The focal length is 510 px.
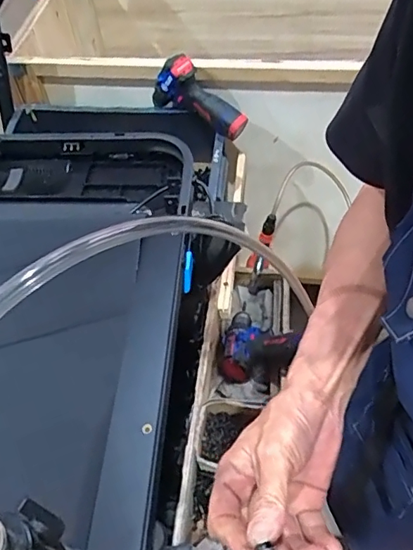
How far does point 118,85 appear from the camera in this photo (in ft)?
3.76

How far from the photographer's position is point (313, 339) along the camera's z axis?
0.44 meters

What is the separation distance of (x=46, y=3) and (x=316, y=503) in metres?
1.35

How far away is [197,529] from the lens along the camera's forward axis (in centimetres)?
76.2

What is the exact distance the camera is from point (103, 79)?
113.1 centimetres

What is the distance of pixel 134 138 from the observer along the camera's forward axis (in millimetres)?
812

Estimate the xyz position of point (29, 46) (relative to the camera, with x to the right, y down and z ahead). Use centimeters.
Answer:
(-43.8, -56.6, 124.4)

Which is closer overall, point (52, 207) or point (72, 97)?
point (52, 207)

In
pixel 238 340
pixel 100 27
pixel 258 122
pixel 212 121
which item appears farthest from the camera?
pixel 100 27

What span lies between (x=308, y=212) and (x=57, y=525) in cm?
117.7

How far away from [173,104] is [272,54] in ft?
2.21

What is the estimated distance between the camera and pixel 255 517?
355 millimetres

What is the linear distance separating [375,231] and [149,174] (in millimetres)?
425

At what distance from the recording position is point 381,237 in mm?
470

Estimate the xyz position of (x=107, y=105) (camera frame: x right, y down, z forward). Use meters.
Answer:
(-0.224, -0.385, 1.144)

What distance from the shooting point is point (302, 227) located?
55.34 inches

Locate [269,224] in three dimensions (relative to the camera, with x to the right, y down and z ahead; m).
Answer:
(0.123, -0.099, 0.984)

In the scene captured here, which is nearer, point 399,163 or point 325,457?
point 399,163

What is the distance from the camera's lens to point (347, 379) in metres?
0.43

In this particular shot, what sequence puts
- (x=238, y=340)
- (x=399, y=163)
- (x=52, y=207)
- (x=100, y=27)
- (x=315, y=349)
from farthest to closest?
(x=100, y=27) > (x=238, y=340) > (x=52, y=207) > (x=315, y=349) > (x=399, y=163)

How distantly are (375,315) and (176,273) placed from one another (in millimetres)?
279

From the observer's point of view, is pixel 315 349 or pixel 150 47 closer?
pixel 315 349

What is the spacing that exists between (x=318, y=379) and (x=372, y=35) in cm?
168.4
